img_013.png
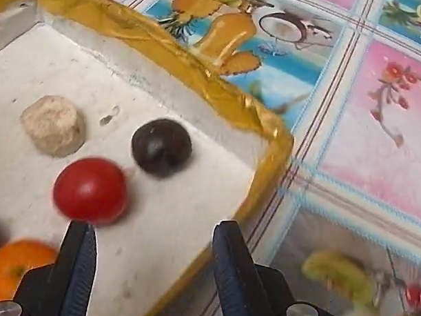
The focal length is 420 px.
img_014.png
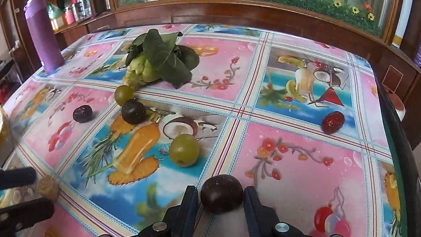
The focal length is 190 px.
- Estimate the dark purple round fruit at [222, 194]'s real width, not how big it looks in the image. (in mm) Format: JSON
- {"result_mm": 29}
